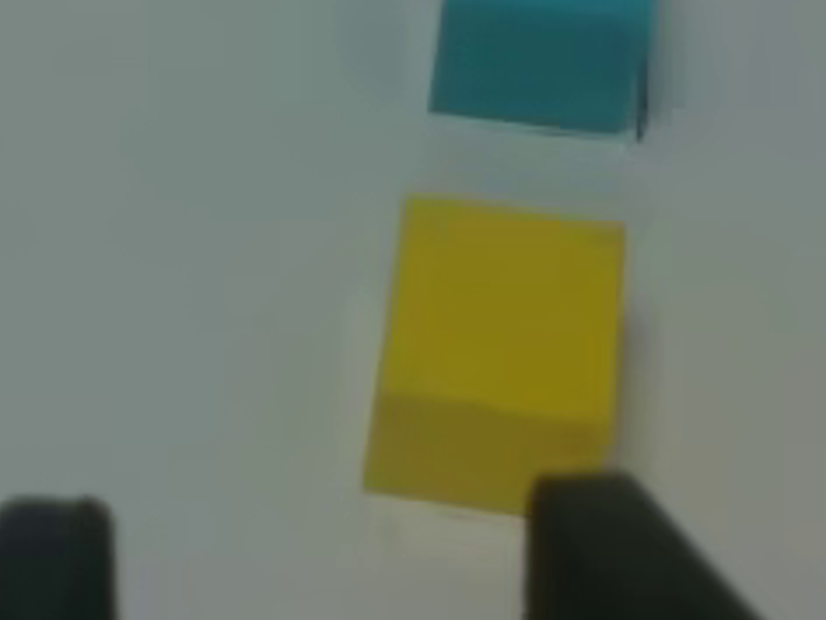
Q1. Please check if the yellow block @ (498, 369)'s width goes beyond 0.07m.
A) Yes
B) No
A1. B

